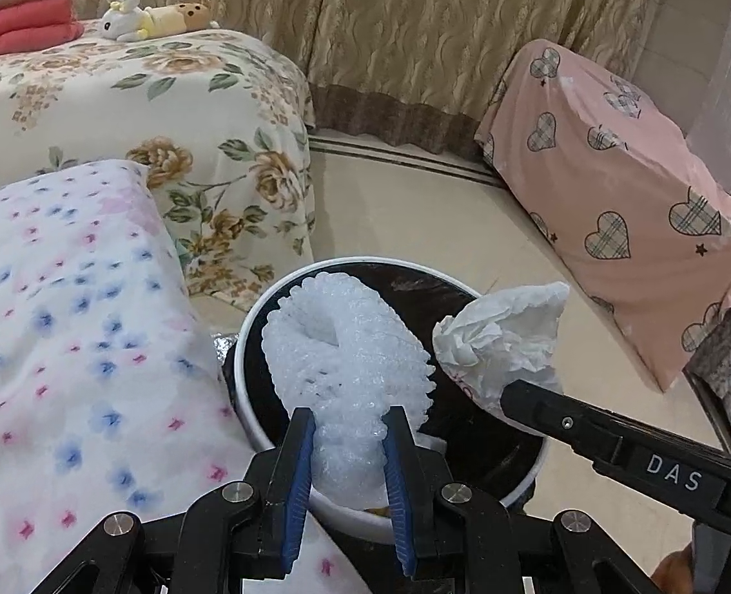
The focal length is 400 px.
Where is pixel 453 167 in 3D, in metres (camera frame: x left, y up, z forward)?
(-0.457, 0.672, 1.950)

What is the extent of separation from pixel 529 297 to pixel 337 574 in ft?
0.481

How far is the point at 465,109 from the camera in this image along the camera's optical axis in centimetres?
188.8

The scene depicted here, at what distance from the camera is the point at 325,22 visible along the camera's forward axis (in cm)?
148.1

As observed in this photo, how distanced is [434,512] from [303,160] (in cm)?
84.2

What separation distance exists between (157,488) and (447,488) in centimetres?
11.4

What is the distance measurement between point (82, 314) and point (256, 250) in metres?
0.676

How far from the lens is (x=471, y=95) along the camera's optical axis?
1840 mm

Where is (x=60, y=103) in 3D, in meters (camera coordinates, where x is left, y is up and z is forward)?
(0.636, 0.426, 0.584)

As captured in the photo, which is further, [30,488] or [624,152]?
[624,152]

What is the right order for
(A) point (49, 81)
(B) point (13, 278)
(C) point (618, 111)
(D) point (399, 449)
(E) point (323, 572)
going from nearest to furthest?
(D) point (399, 449) → (E) point (323, 572) → (B) point (13, 278) → (A) point (49, 81) → (C) point (618, 111)

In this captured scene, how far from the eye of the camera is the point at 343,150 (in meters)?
1.730

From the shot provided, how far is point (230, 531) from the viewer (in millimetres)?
64

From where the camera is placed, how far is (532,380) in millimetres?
176

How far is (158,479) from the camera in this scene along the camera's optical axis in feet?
0.421

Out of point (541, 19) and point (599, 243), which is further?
point (541, 19)

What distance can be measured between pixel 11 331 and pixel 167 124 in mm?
668

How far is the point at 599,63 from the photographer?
65.58 inches

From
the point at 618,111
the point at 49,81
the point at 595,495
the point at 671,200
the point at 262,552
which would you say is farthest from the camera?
the point at 618,111

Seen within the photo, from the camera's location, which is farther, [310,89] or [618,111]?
[310,89]

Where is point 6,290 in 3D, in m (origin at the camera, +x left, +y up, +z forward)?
(0.212, 0.007, 0.164)

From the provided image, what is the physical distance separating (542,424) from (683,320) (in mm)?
1269

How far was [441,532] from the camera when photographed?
0.067 metres
